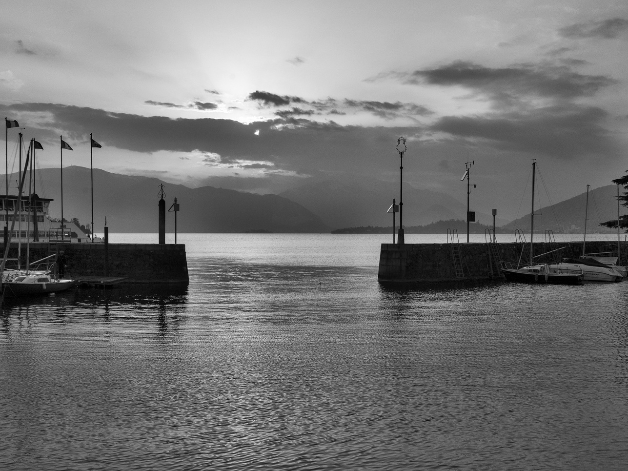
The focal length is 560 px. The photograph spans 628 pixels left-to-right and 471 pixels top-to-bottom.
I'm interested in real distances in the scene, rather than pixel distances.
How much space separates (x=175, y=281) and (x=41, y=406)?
111 ft

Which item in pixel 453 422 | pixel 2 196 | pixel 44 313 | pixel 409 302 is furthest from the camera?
pixel 2 196

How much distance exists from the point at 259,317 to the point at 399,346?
10.5m

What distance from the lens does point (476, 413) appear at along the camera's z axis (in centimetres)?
1277

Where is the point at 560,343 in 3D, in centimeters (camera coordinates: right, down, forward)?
(939, 412, 2147)

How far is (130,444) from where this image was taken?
35.7ft

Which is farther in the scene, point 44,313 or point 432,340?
point 44,313

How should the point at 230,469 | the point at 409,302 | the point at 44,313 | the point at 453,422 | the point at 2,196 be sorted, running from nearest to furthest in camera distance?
the point at 230,469 → the point at 453,422 → the point at 44,313 → the point at 409,302 → the point at 2,196

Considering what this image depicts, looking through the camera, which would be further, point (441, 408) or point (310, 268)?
point (310, 268)

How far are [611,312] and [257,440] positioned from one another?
85.4 feet

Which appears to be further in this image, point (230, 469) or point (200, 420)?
point (200, 420)

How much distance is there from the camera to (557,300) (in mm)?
36041

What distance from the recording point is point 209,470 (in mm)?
9761

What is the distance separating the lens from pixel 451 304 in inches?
1363

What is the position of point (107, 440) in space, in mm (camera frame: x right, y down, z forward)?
(-4085, 4068, 11056)

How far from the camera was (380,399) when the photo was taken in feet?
45.5

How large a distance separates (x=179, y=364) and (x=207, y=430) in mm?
6395

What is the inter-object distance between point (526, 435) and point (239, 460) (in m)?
5.80

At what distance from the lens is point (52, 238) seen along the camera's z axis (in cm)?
7699

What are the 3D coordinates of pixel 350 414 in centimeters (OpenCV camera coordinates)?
(82, 405, 1270)

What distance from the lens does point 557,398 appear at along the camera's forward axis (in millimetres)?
13933

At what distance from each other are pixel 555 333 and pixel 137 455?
19.1 m

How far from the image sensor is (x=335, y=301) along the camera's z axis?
3742 cm
